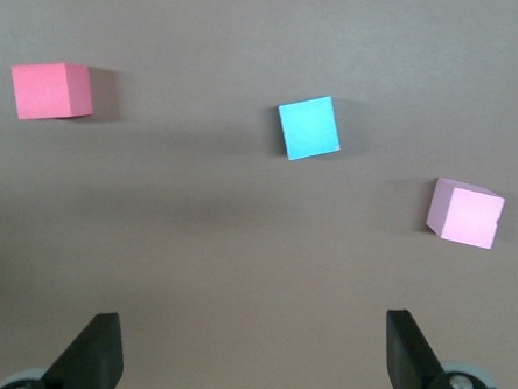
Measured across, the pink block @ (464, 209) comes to 7.6 cm.
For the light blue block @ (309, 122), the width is 5.7 cm.
